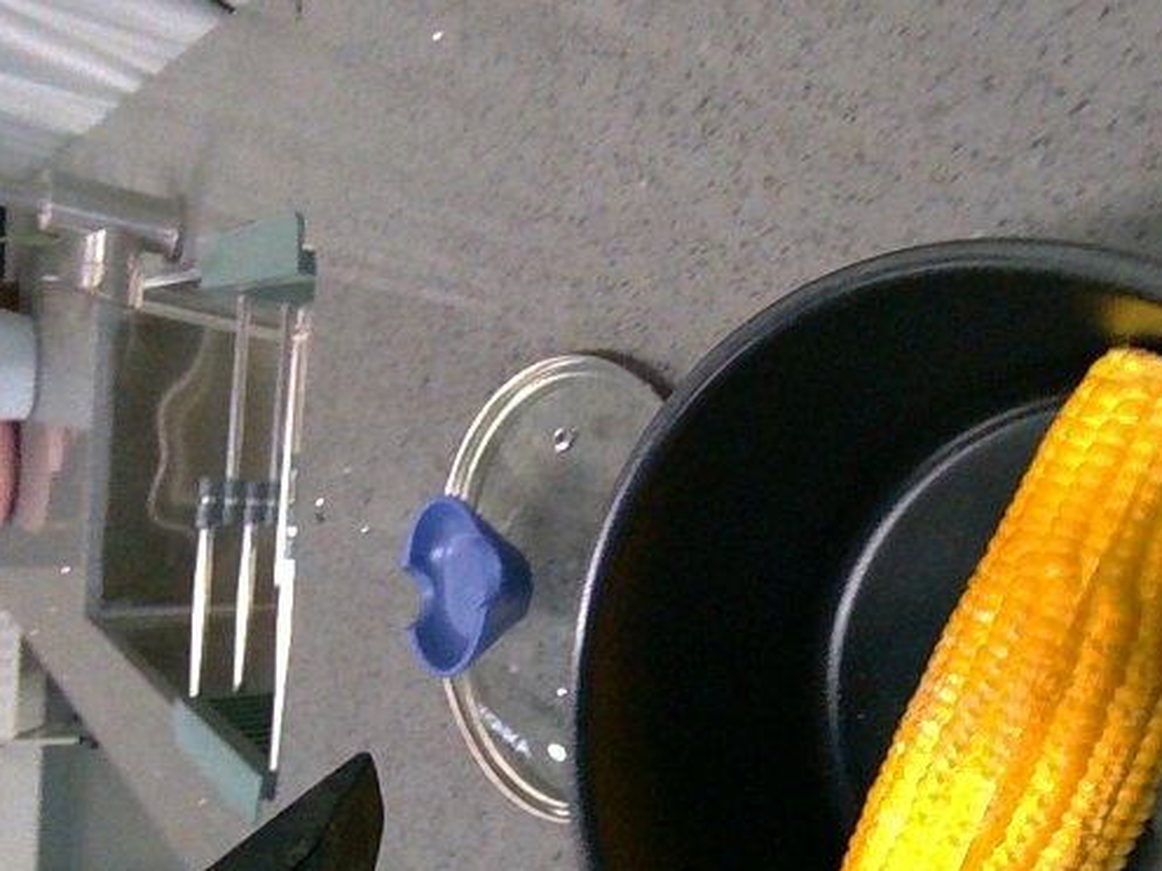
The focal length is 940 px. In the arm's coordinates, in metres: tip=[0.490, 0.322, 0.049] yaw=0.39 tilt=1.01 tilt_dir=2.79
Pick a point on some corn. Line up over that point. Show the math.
Corn: at (1046, 701)
Spot straight below the gripper: (1146, 729)
Offset right in the image ≈ -0.014 m
Offset up in the image ≈ 0.005 m
Image right, in the arm's axes = (cos(yaw), sin(yaw)) = (cos(0.39), sin(0.39)) = (0.925, 0.380)
Image up, in the arm's axes = (-sin(yaw), cos(yaw)) = (-0.380, 0.925)
Move = offset right * image right + offset up * image up = -0.014 * (0.925, 0.380) + 0.005 * (-0.380, 0.925) = (-0.015, -0.001) m
Target = tip + move = (0.490, 0.322) + (-0.015, -0.001) = (0.475, 0.321) m
Distance to move = sqrt((-0.015)^2 + (-0.001)^2) = 0.015 m
Lined up already (within 0.02 m)? 0.015 < 0.02, so yes
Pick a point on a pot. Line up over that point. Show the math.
Pot: at (671, 701)
Spot straight below the gripper: (1146, 729)
Offset right in the image ≈ -0.105 m
Offset up in the image ≈ 0.001 m
Image right, in the arm's axes = (cos(yaw), sin(yaw)) = (cos(0.39), sin(0.39)) = (0.925, 0.380)
Image up, in the arm's axes = (-sin(yaw), cos(yaw)) = (-0.380, 0.925)
Move = offset right * image right + offset up * image up = -0.105 * (0.925, 0.380) + 0.001 * (-0.380, 0.925) = (-0.098, -0.039) m
Target = tip + move = (0.490, 0.322) + (-0.098, -0.039) = (0.392, 0.283) m
Distance to move = sqrt((-0.098)^2 + (-0.039)^2) = 0.105 m
Lined up already (within 0.02 m)? 0.105 >= 0.02, so no
